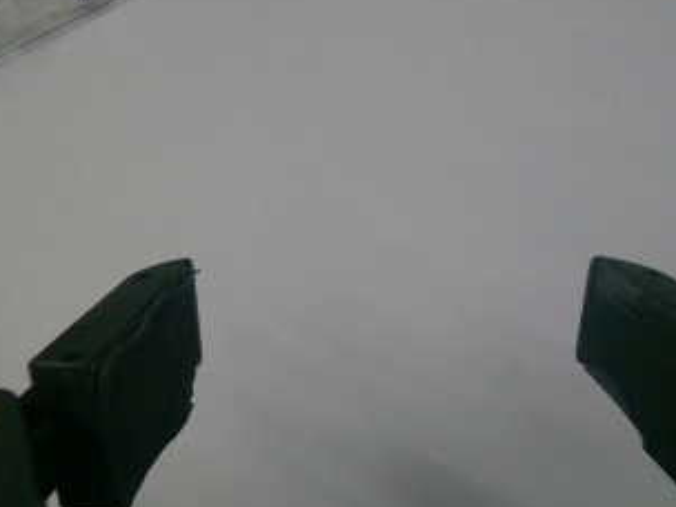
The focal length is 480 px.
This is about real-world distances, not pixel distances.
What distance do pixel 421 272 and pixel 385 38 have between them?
0.609ft

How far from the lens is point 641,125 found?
0.714 feet

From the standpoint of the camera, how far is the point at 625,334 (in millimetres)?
79

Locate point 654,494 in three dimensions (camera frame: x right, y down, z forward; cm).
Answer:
(8.0, 6.1, 11.9)

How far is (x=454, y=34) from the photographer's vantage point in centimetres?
29.3

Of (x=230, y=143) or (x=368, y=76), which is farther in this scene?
(x=368, y=76)

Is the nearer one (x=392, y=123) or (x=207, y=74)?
(x=392, y=123)

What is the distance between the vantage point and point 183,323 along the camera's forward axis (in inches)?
3.41

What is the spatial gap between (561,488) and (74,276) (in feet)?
0.595

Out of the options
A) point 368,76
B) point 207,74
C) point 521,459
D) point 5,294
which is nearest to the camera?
point 521,459

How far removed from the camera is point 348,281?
0.174m

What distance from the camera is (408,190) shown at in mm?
203

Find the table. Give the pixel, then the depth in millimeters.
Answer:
[390, 319], 161 millimeters

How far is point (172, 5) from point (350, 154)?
0.241m

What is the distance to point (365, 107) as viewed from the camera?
0.811ft

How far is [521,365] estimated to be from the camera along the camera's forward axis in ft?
0.478

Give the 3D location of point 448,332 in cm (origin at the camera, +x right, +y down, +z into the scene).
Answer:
(3.6, 2.6, 15.6)

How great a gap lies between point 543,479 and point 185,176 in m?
0.185
